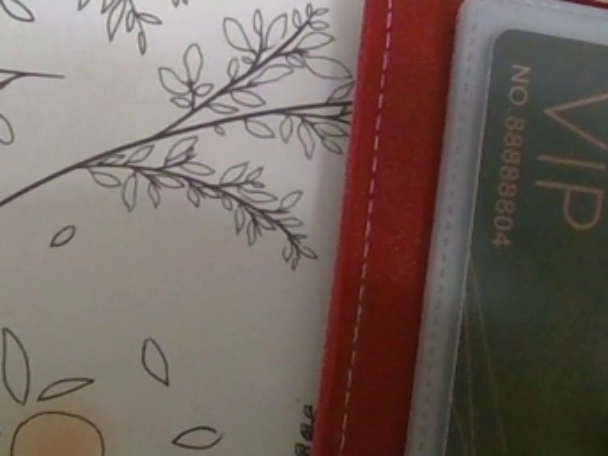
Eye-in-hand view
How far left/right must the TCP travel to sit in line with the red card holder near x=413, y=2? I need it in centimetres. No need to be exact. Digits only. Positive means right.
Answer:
2
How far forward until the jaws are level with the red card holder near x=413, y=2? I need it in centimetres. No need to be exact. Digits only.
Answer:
3
